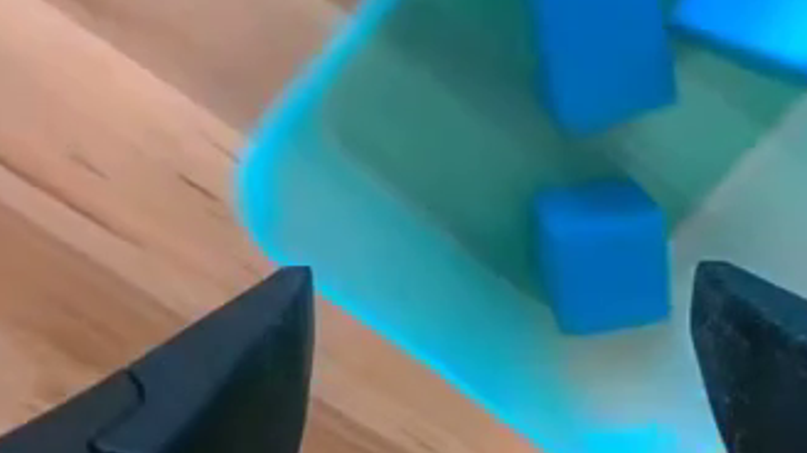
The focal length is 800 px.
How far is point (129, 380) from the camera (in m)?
0.072
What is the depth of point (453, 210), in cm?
23.6
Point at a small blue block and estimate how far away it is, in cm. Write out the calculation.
Pixel: (599, 217)
Opposite edges: (542, 266), (665, 245)
Size in pixels = sqrt((665 - 542)**2 + (266 - 245)**2) = 125 px
Physical size ~ 3.3 cm
Depth = focal length * physical size / size in pixels = 800 * 3.3 / 125 = 21.1 cm
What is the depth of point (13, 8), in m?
0.209
